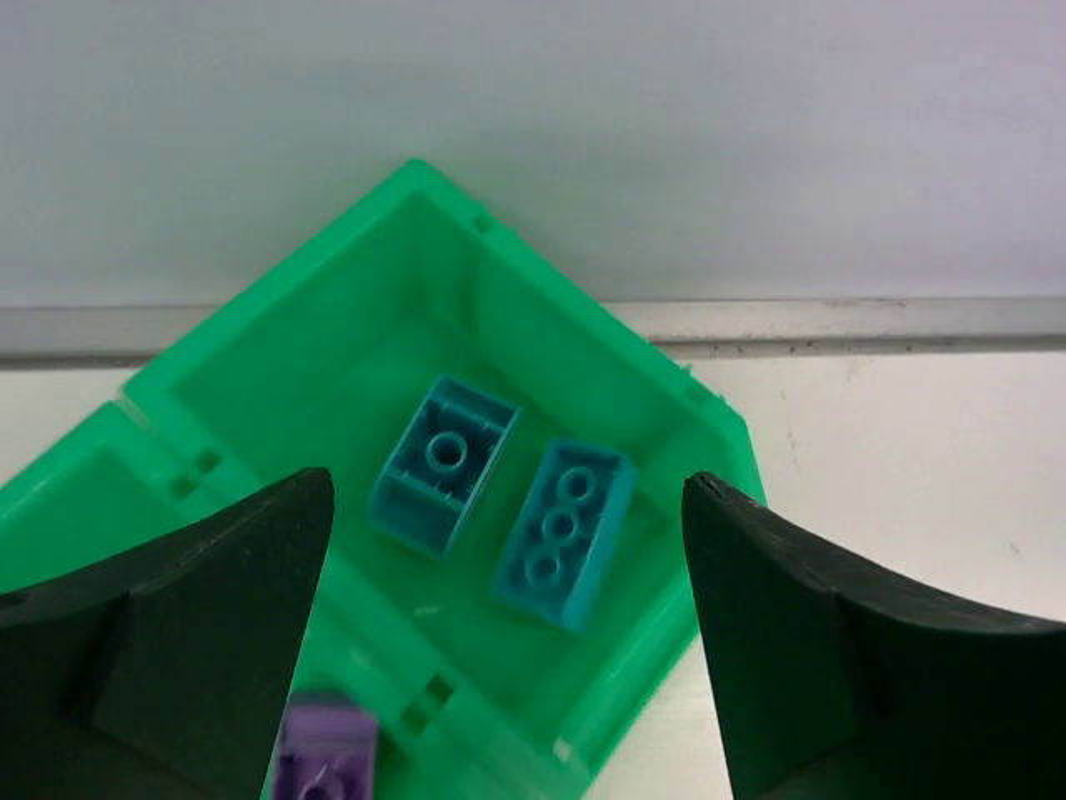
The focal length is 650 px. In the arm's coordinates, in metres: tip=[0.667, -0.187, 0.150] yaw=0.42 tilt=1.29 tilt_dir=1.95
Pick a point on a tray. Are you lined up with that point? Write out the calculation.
Tray: at (317, 359)
Spot straight below the gripper: (474, 567)
Error right in the picture ≈ -0.061 m
Error up in the picture ≈ 0.064 m
Picture right, in the arm's axes = (cos(yaw), sin(yaw)) = (cos(0.42), sin(0.42)) = (0.913, 0.408)
Picture up, in the arm's axes = (-sin(yaw), cos(yaw)) = (-0.408, 0.913)
Move = error right · picture right + error up · picture up = -0.061 · (0.913, 0.408) + 0.064 · (-0.408, 0.913) = (-0.082, 0.034) m
Target = tip + move = (0.667, -0.187) + (-0.082, 0.034) = (0.585, -0.153) m
Distance to move = √((-0.082)² + 0.034²) = 0.089 m
Lined up (within 0.02 m)? 0.089 ≥ 0.02, so no
